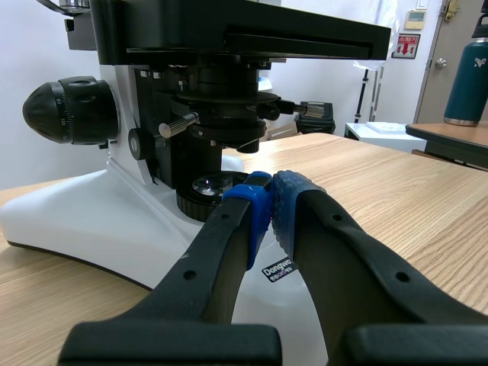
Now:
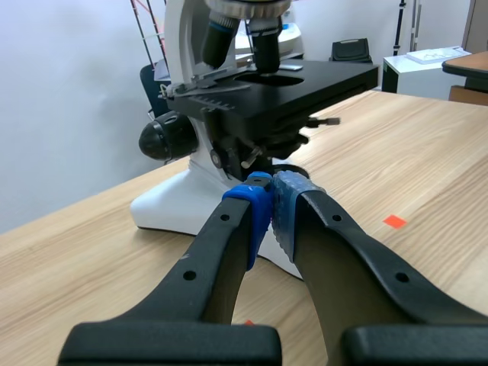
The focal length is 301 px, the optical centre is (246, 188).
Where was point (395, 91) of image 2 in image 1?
hidden
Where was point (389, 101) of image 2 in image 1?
[357, 147]
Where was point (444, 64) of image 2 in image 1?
[408, 127]
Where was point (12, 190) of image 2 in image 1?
out of view
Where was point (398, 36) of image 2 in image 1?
[359, 107]
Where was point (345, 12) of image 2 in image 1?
[315, 77]
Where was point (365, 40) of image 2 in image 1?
[330, 104]
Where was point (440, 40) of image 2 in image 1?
[395, 117]
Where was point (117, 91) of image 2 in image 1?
hidden
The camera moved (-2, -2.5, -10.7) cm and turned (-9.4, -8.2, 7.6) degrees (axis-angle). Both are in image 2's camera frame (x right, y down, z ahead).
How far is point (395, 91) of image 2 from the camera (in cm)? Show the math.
Match in image 1: hidden, so can't triangulate
Estimated depth: about 184.9 cm
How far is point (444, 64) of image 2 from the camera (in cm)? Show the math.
Match in image 1: (408, 127)
Lens distortion: small
With the camera's turn undone = (408, 127) rotated by (9.4, 8.2, -7.6) degrees = (466, 37)
Shift in y = 37 - 64 = -27 px
Pixels from centre = 37 - 188 = -151 px
Depth = (focal length * move down - pixels from centre * move ahead) / shift = (301 * (-2.5) - (-151) * (-10.7)) / (-27) = (-752.5 - 1615.7) / (-27) = -2368.2 / (-27) = 87.7 cm
